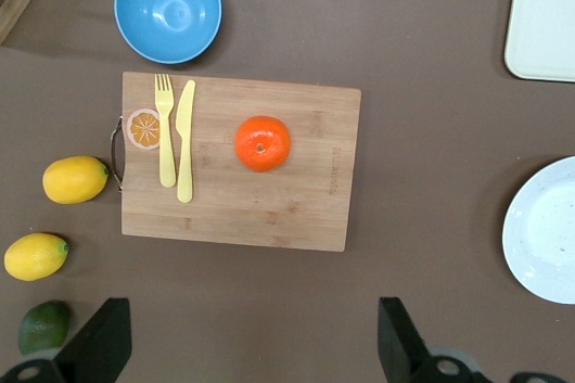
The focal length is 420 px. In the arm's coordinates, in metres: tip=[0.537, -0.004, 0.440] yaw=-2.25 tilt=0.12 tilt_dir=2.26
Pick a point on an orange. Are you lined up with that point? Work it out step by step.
Orange: pixel (263, 138)
Going straight down, the gripper lands at: (281, 135)
Gap right in the picture ≈ -0.023 m
Gap up in the picture ≈ -0.002 m
Picture right, in the arm's axes = (cos(yaw), sin(yaw)) = (cos(-2.25), sin(-2.25)) = (-0.628, -0.778)
Picture up, in the arm's axes = (-sin(yaw), cos(yaw)) = (0.778, -0.628)
Move = gap right × picture right + gap up × picture up = -0.023 × (-0.628, -0.778) + (-0.002) × (0.778, -0.628) = (0.013, 0.019) m
Goal = tip + move = (0.537, -0.004) + (0.013, 0.019) = (0.550, 0.015) m
Length of the move = √(0.013² + 0.019²) = 0.023 m
Lined up (within 0.02 m)? 0.023 ≥ 0.02, so no
